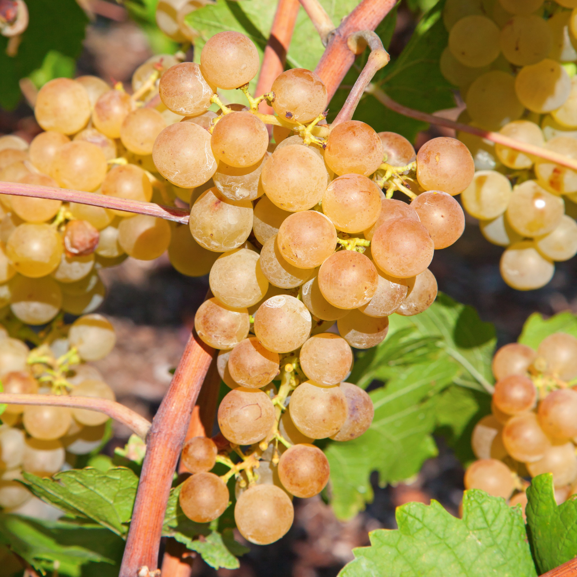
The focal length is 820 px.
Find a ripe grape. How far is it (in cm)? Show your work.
Position in the image: (294, 178)
Edge pixels: (287, 209), (301, 145)
Apparent span = √((301 - 287)² + (209 - 145)²) = 66 px
Physical span ≈ 1.6 cm
Depth = focal length × physical span / apparent span = 820 × 1.6 / 66 = 19.9 cm
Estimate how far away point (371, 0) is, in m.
0.233
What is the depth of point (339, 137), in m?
0.200
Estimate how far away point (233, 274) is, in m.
0.211
